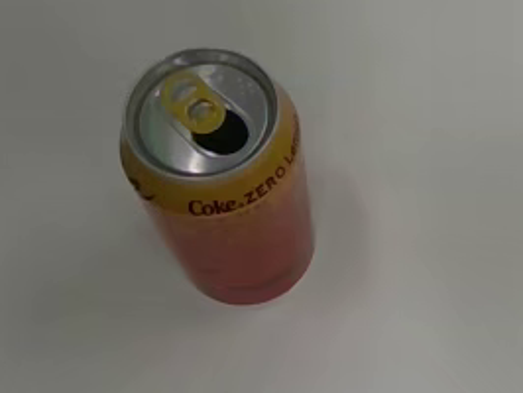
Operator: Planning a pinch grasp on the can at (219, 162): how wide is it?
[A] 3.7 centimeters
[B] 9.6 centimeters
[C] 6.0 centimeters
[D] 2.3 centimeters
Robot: C
